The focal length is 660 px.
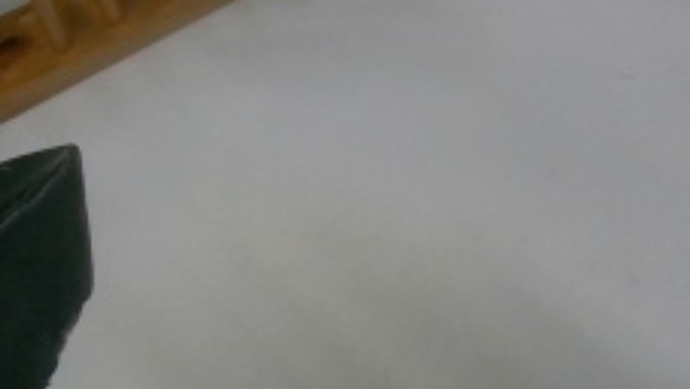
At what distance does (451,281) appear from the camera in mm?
251

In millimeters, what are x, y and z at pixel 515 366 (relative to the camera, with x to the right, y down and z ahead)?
(57, 57, 229)

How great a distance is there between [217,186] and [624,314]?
0.168 metres

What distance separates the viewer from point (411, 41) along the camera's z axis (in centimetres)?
34.1

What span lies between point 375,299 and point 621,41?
19.1 centimetres

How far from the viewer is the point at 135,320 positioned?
0.819 feet

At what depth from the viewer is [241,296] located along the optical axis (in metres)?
0.253

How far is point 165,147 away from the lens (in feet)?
0.997

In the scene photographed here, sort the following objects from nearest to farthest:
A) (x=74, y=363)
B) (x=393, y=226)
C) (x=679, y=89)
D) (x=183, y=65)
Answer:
(x=74, y=363) → (x=393, y=226) → (x=679, y=89) → (x=183, y=65)

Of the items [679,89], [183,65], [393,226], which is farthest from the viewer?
[183,65]

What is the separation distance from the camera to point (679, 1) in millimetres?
345

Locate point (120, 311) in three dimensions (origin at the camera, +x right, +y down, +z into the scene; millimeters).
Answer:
(-84, 43, 252)

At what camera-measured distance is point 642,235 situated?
25.7 centimetres

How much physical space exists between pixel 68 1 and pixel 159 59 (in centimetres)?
6.9

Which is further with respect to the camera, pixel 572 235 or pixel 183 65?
pixel 183 65

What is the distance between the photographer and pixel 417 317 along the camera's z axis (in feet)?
0.795

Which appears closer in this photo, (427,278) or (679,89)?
(427,278)

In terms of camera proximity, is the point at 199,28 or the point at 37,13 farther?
the point at 199,28

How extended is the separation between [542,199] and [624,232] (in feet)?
0.109

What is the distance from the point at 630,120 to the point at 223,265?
18.9 cm

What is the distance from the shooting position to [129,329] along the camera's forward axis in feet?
0.811

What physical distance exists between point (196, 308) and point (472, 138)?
13.8cm

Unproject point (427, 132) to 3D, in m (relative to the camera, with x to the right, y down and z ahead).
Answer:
(0.037, -0.029, 0.299)
